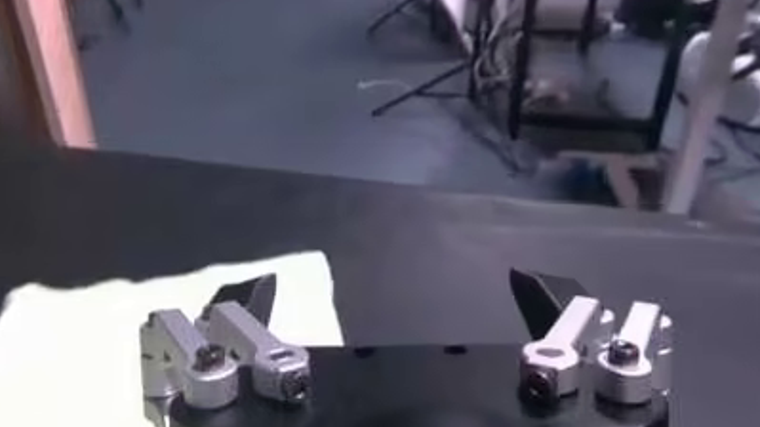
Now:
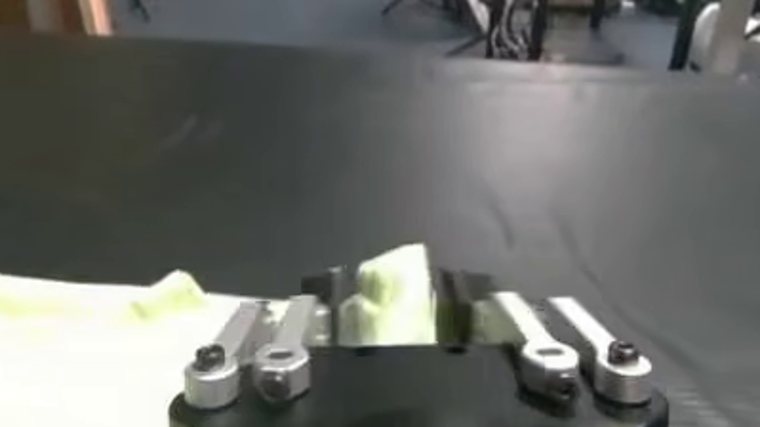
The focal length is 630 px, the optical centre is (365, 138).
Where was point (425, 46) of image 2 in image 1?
[411, 69]
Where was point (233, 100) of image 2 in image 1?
[130, 252]
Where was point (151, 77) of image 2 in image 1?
[47, 212]
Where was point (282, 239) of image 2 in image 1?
out of view
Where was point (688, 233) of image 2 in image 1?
out of view
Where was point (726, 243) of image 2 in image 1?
out of view
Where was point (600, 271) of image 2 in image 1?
out of view
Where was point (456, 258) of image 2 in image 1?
out of view
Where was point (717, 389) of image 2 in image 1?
out of view
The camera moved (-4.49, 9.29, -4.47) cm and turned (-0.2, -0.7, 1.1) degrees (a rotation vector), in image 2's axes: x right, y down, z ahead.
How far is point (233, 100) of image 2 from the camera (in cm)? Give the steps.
Match in image 1: (130, 252)
Lens distortion: small
Corrected for the turn = (130, 252) rotated by (0.2, 0.7, -1.1) degrees = (141, 254)
Disparity in y = 254 - 100 = 154 px
Pixels from centre = 254 - 138 = 116 px
Depth = (focal length · move down - pixels from centre · move ahead) / disparity = (630 · 9.29 - 116 · (-4.47)) / 154 = (5852.7 - (-518.52)) / 154 = 6371.22 / 154 = 41.4 cm
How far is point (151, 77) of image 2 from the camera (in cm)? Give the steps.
Match in image 1: (47, 212)
Lens distortion: small
Corrected for the turn = (47, 212) rotated by (0.2, 0.7, -1.1) degrees = (58, 215)
Disparity in y = 215 - 77 = 138 px
Pixels from centre = 215 - 138 = 77 px
Depth = (focal length · move down - pixels from centre · move ahead) / disparity = (630 · 9.29 - 77 · (-4.47)) / 138 = (5852.7 - (-344.19)) / 138 = 6196.89 / 138 = 44.9 cm
